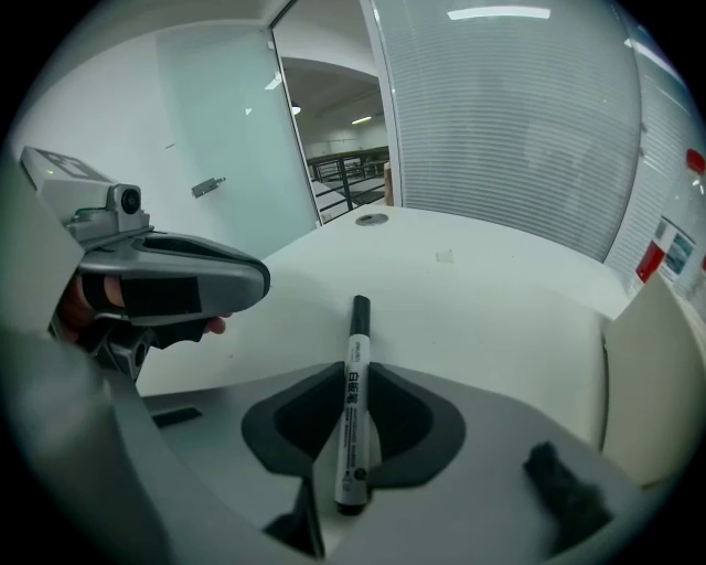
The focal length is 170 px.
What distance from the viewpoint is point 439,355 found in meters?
0.109

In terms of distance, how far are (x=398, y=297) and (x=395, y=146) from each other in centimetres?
93.3

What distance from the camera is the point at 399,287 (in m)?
0.171

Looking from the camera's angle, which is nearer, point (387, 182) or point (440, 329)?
point (440, 329)

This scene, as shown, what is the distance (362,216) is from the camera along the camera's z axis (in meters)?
0.349

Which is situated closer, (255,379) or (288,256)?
(255,379)

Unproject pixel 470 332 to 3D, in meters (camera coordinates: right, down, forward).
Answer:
(0.094, 0.041, 0.116)

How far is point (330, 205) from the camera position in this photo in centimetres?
206.1

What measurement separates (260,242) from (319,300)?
1361 millimetres

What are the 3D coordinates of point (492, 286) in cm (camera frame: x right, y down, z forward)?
(14.5, 0.5, 14.5)

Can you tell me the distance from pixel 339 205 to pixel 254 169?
1.411 m

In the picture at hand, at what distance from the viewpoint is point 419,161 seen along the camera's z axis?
0.706 m

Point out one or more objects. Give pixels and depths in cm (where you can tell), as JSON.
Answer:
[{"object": "marker", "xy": [350, 443]}, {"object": "table", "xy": [462, 298], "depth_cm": 14.4}, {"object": "box", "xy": [651, 375]}]

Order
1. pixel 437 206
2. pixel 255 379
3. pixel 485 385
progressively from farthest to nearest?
1. pixel 437 206
2. pixel 255 379
3. pixel 485 385

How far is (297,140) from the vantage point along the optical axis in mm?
1152

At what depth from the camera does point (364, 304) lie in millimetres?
149

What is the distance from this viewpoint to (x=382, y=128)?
11.015ft

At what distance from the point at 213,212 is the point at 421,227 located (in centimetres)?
133.9
